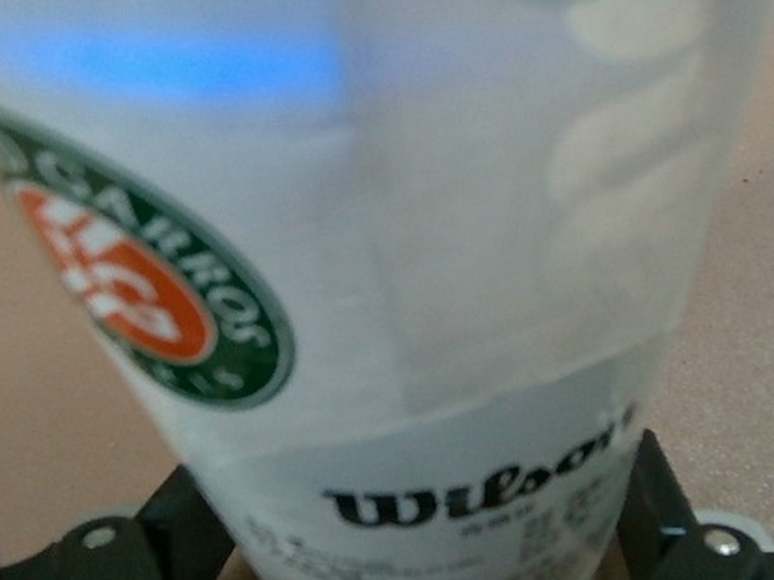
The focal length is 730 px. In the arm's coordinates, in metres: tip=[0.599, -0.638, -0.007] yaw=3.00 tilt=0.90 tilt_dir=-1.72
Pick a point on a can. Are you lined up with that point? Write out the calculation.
Can: at (437, 125)
Where the gripper would land if lowered straight down: (434, 482)
Error right in the image ≈ 0.008 m
Error up in the image ≈ -0.020 m, after correcting for the viewing angle (in raw pixels, the point is above the landing spot)
Image right, in the arm's axes = (cos(yaw), sin(yaw)) = (cos(3.00), sin(3.00)) = (-0.990, 0.141)
Image up, in the arm's axes = (-sin(yaw), cos(yaw)) = (-0.141, -0.990)
Move = error right × image right + error up × image up = 0.008 × (-0.990, 0.141) + (-0.020) × (-0.141, -0.990) = (-0.005, 0.021) m
New position = tip + move = (0.599, -0.638) + (-0.005, 0.021) = (0.594, -0.617) m
Distance to move = √((-0.005)² + 0.021²) = 0.022 m
Lined up (within 0.02 m)? 0.022 ≥ 0.02, so no
